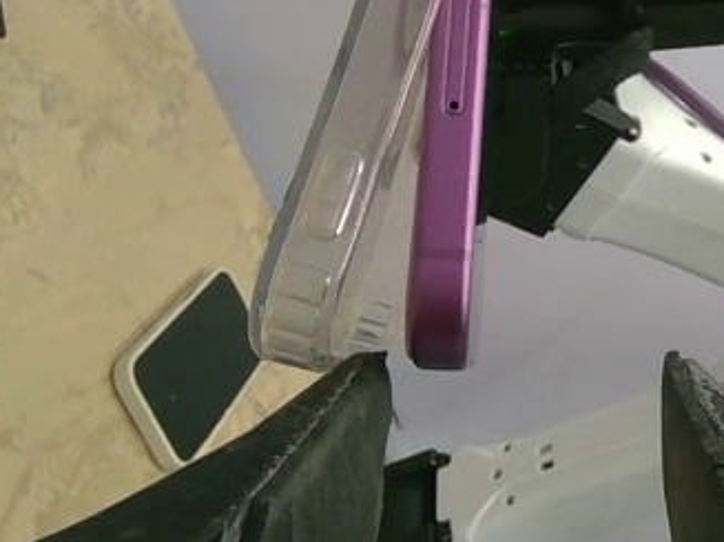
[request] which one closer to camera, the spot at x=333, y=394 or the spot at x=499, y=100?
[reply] spot at x=333, y=394
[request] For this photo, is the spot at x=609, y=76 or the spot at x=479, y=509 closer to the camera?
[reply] spot at x=609, y=76
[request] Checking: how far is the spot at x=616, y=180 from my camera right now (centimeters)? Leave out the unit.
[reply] 34.8
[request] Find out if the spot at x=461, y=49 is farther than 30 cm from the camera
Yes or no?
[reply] no
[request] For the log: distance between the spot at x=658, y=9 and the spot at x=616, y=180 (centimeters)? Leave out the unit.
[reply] 6.8
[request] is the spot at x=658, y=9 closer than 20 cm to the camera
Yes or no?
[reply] no
